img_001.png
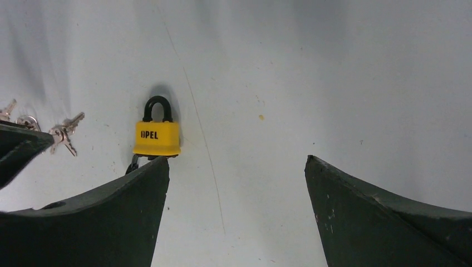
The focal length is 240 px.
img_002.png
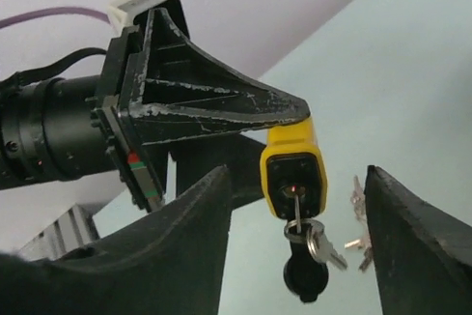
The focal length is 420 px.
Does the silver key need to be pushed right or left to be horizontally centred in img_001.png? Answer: Right.
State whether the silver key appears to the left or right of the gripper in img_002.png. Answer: Right.
